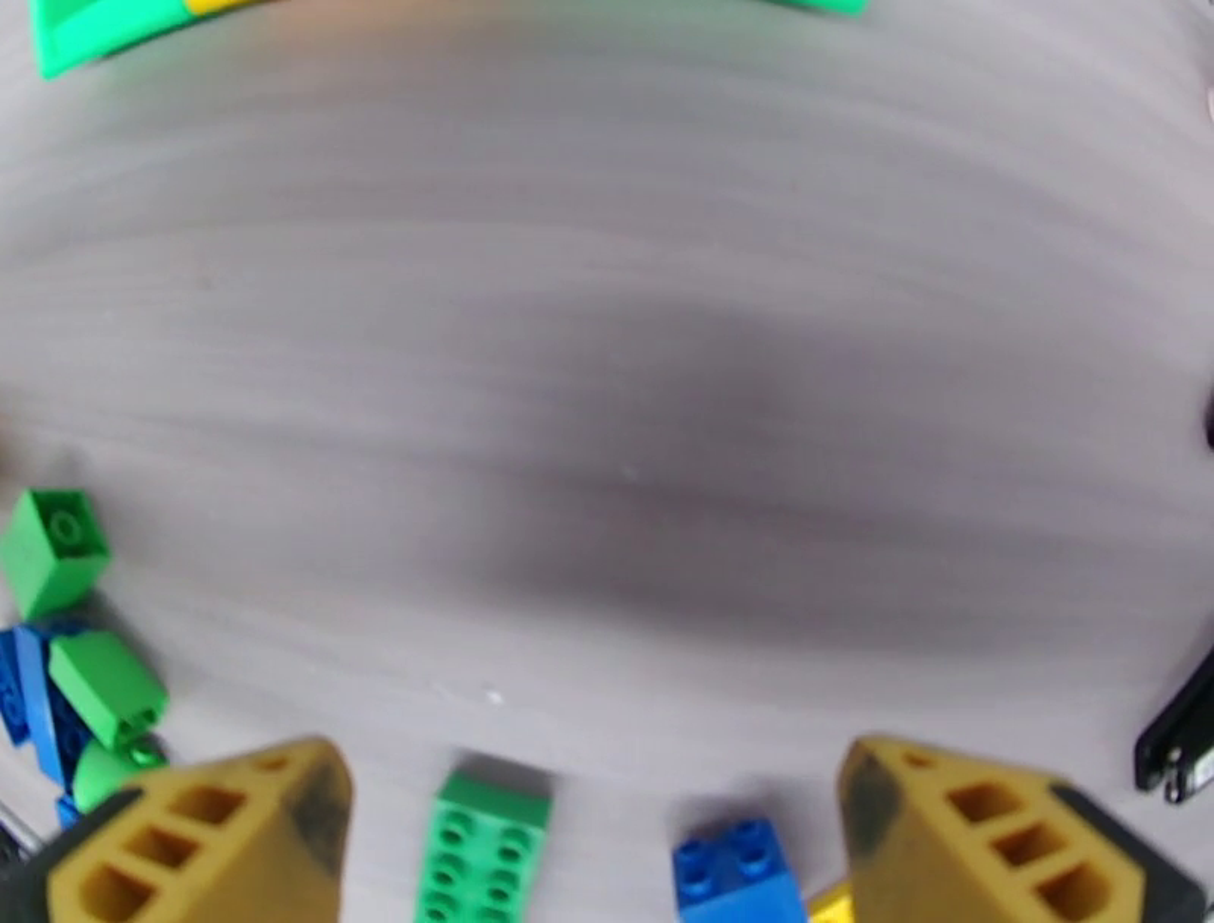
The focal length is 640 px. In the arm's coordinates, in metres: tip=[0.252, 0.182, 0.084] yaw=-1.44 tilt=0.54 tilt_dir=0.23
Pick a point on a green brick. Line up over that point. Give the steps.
Green brick: pixel (99, 674)
Going straight down, the gripper lands at: (629, 667)
Offset right in the picture ≈ -0.178 m
Offset up in the picture ≈ -0.016 m
Picture right, in the arm's axes = (cos(yaw), sin(yaw)) = (cos(-1.44), sin(-1.44)) = (0.130, -0.991)
Picture up, in the arm's axes = (-sin(yaw), cos(yaw)) = (0.991, 0.130)
Move = offset right × picture right + offset up × picture up = -0.178 × (0.130, -0.991) + (-0.016) × (0.991, 0.130) = (-0.039, 0.174) m
Target = tip + move = (0.252, 0.182) + (-0.039, 0.174) = (0.213, 0.356) m
Distance to move = √((-0.039)² + 0.174²) = 0.178 m
Lined up already (within 0.02 m)? 0.178 ≥ 0.02, so no
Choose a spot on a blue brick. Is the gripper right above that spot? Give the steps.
Blue brick: pixel (730, 879)
Going straight down, the gripper lands at: (629, 667)
Offset right in the picture ≈ 0.027 m
Offset up in the picture ≈ -0.056 m
Picture right, in the arm's axes = (cos(yaw), sin(yaw)) = (cos(-1.44), sin(-1.44)) = (0.130, -0.991)
Picture up, in the arm's axes = (-sin(yaw), cos(yaw)) = (0.991, 0.130)
Move = offset right × picture right + offset up × picture up = 0.027 × (0.130, -0.991) + (-0.056) × (0.991, 0.130) = (-0.052, -0.034) m
Target = tip + move = (0.252, 0.182) + (-0.052, -0.034) = (0.200, 0.148) m
Distance to move = √((-0.052)² + (-0.034)²) = 0.062 m
Lined up (within 0.02 m)? 0.062 ≥ 0.02, so no
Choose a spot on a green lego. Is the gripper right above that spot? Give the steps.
Green lego: pixel (486, 828)
Going straight down, the gripper lands at: (629, 667)
Offset right in the picture ≈ -0.038 m
Offset up in the picture ≈ -0.043 m
Picture right, in the arm's axes = (cos(yaw), sin(yaw)) = (cos(-1.44), sin(-1.44)) = (0.130, -0.991)
Picture up, in the arm's axes = (-sin(yaw), cos(yaw)) = (0.991, 0.130)
Move = offset right × picture right + offset up × picture up = -0.038 × (0.130, -0.991) + (-0.043) × (0.991, 0.130) = (-0.048, 0.032) m
Target = tip + move = (0.252, 0.182) + (-0.048, 0.032) = (0.204, 0.214) m
Distance to move = √((-0.048)² + 0.032²) = 0.058 m
Lined up (within 0.02 m)? 0.058 ≥ 0.02, so no
